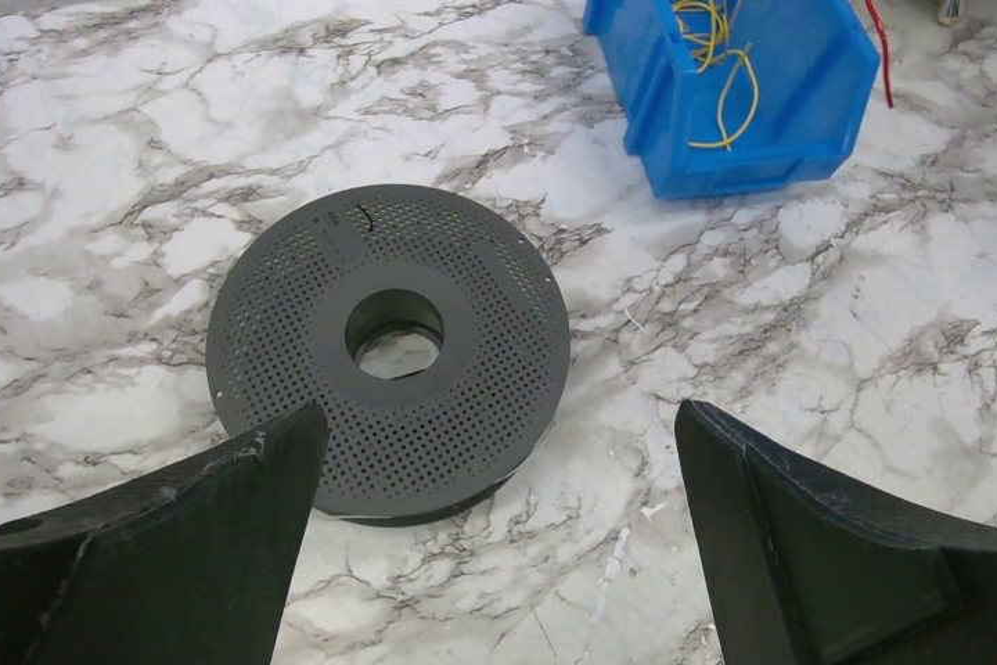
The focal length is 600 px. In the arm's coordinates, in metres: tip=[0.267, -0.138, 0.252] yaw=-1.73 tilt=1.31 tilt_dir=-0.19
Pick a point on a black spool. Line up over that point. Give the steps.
Black spool: pixel (384, 333)
Where the gripper would land: (466, 536)
Gap right in the picture ≈ -0.060 m
Gap up in the picture ≈ 0.125 m
Picture right, in the arm's axes = (cos(yaw), sin(yaw)) = (cos(-1.73), sin(-1.73)) = (-0.159, -0.987)
Picture up, in the arm's axes = (-sin(yaw), cos(yaw)) = (0.987, -0.159)
Move = gap right × picture right + gap up × picture up = -0.060 × (-0.159, -0.987) + 0.125 × (0.987, -0.159) = (0.133, 0.039) m
Target = tip + move = (0.267, -0.138) + (0.133, 0.039) = (0.400, -0.099) m
Length of the move = √(0.133² + 0.039²) = 0.139 m
Lined up before moving (within 0.02 m)? 0.139 ≥ 0.02, so no
